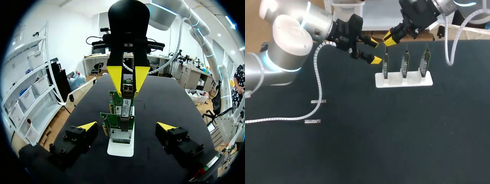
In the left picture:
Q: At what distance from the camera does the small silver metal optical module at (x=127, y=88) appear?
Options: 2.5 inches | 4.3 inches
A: 4.3 inches
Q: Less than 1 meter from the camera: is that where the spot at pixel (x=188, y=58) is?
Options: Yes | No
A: No
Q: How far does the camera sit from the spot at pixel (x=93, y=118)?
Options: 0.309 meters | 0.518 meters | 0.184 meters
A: 0.309 meters
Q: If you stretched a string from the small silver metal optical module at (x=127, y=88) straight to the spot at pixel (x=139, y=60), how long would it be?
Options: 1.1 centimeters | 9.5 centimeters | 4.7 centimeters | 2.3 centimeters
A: 4.7 centimeters
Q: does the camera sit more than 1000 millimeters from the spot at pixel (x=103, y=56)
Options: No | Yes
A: Yes
